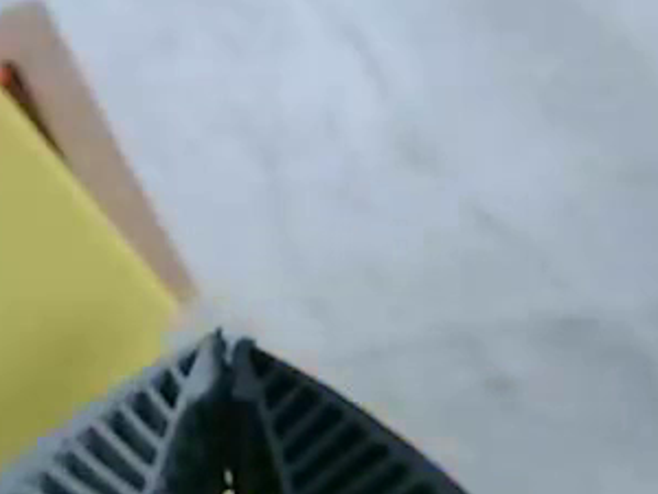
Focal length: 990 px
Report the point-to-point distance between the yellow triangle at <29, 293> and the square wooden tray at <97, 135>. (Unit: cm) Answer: around 3.5 cm
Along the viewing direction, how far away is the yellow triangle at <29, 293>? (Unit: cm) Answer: around 18.7 cm
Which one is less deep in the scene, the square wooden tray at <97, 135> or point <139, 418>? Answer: point <139, 418>
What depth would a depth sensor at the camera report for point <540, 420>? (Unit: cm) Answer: around 18.9 cm
